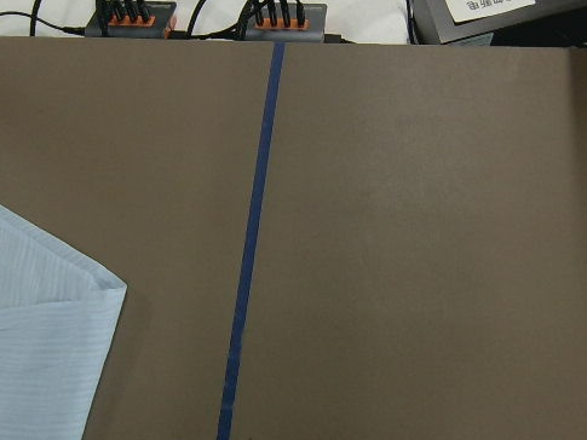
viewer distance to the spot at pixel x=536, y=372 (inches): 16.0
the spot at pixel x=542, y=435 range from camera (inches): 15.5
distance from camera to the spot at pixel x=185, y=359 (inches): 17.3
camera depth of the spot at pixel x=228, y=109 (inches): 19.9
estimated depth of the spot at pixel x=485, y=169 (inches): 18.1
the spot at pixel x=239, y=166 distance to camera (inches): 19.2
range to the spot at pixel x=418, y=370 (inches): 16.4
